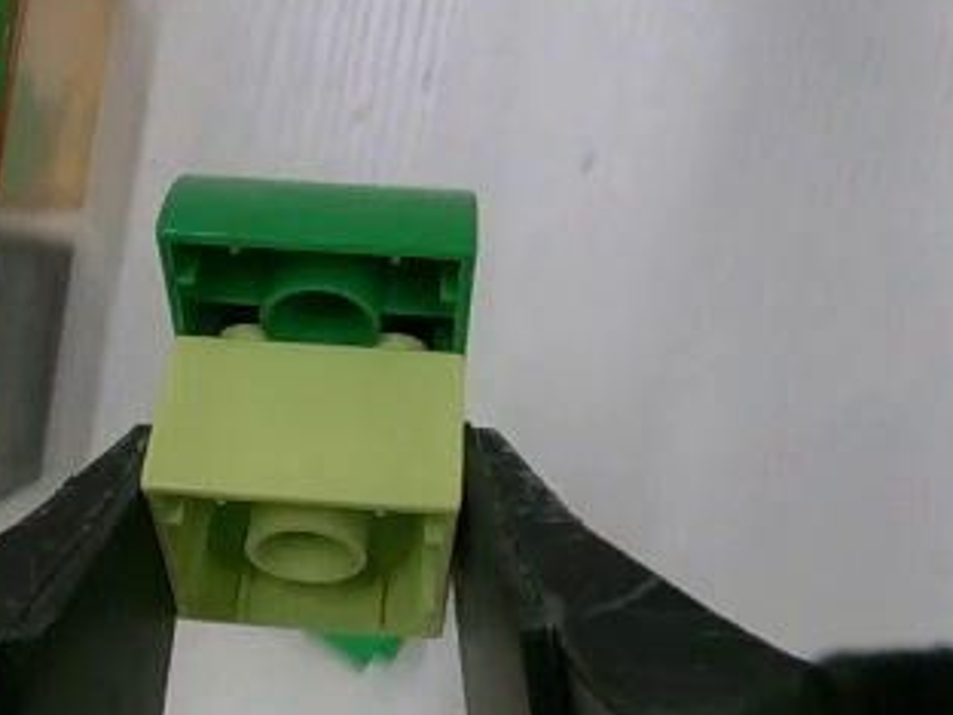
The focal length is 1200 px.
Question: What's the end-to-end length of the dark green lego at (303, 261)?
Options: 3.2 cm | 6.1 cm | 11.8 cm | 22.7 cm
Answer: 3.2 cm

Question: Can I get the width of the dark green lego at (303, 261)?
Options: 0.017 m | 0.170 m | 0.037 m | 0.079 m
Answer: 0.017 m

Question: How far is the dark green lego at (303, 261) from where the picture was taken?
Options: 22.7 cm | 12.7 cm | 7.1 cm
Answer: 12.7 cm

